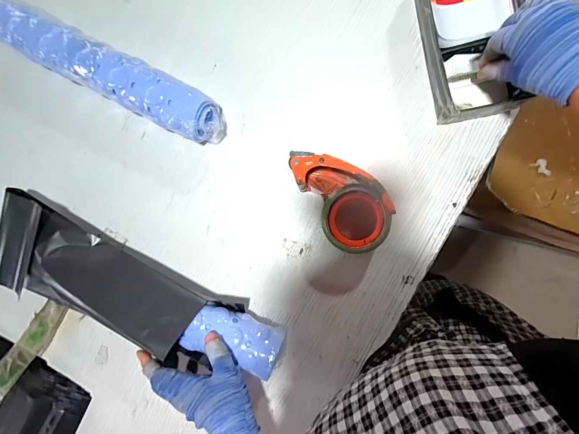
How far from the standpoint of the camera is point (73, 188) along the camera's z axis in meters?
0.521

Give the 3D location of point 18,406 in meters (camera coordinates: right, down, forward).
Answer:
(-0.433, 0.304, 0.512)

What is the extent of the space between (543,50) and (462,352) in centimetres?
30.1

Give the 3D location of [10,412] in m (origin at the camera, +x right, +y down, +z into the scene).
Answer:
(-0.444, 0.312, 0.512)

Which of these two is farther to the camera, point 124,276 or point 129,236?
point 129,236

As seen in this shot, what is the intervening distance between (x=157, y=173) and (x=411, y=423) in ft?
1.510

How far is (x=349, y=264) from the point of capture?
0.447 metres

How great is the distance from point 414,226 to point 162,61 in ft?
1.473

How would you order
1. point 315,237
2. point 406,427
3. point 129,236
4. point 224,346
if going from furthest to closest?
point 129,236 > point 315,237 > point 224,346 > point 406,427

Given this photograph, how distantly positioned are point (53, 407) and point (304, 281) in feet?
1.424

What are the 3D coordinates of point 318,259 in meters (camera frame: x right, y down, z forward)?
(0.043, 0.062, 0.456)

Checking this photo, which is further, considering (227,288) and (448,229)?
(227,288)

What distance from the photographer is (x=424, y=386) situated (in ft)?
0.685

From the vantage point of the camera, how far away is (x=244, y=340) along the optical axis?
408 mm

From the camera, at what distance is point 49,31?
44.1 cm

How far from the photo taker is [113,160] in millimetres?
503

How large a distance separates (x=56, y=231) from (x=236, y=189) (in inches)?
10.57

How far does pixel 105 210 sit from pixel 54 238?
0.077m

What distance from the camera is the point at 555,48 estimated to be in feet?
0.954

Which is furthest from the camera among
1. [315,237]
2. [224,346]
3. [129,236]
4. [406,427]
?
[129,236]

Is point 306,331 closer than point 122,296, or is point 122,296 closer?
point 122,296

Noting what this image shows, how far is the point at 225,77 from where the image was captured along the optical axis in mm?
478

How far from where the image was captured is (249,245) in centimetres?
47.3
